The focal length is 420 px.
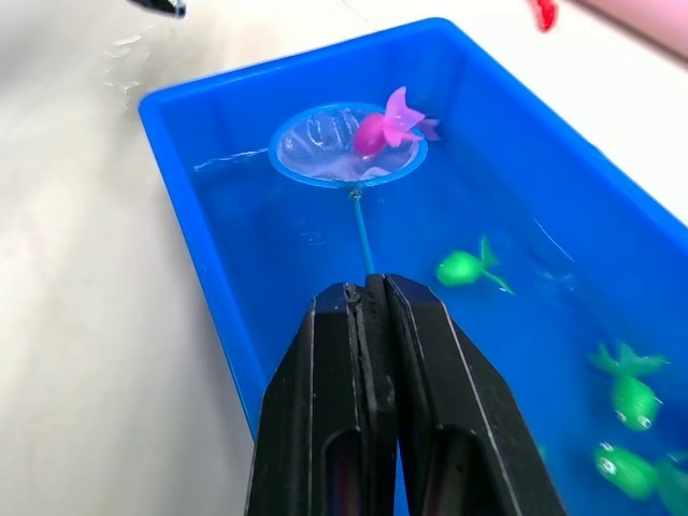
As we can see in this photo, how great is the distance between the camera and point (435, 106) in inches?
10.63

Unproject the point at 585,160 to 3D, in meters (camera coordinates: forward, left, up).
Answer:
(0.201, -0.117, 0.046)

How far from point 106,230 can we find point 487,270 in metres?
0.240

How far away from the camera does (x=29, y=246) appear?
0.272m

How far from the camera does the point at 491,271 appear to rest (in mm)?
230

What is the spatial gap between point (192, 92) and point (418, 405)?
213mm

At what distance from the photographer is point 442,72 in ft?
0.840

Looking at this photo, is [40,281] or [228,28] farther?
[228,28]

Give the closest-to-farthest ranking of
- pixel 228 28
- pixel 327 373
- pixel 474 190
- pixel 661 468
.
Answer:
pixel 327 373 < pixel 661 468 < pixel 474 190 < pixel 228 28

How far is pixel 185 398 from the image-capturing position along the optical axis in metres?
0.219

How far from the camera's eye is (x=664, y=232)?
17.9 cm

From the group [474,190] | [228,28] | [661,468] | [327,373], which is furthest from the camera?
[228,28]

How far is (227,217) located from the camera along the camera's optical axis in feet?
0.813

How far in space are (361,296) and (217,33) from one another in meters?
0.405

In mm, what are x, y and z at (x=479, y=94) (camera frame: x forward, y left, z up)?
(245, -80, 94)

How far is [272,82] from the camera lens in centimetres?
22.7

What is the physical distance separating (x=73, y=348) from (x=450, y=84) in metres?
0.269

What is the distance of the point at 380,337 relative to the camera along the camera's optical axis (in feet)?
0.233

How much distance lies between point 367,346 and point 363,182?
14.2 centimetres

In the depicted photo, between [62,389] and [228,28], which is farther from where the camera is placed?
[228,28]

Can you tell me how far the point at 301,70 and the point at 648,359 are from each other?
22.7cm

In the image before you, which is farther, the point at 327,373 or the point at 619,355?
the point at 619,355

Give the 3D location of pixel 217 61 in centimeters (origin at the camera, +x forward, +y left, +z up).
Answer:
(37.3, 11.1, 17.2)
